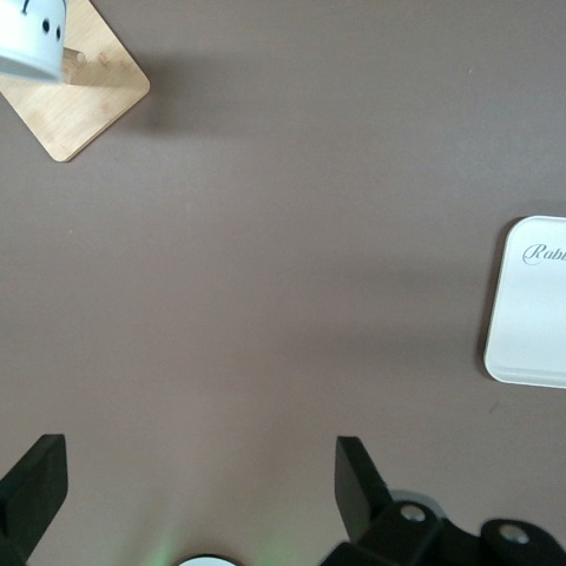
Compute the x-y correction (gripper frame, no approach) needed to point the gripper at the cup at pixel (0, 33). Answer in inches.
The gripper should go 5.7 inches to the left and 8.7 inches up.
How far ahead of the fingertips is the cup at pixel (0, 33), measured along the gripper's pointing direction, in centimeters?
16.1 centimeters or so.
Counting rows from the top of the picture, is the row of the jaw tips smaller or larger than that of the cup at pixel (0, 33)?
The row number is larger for the jaw tips.
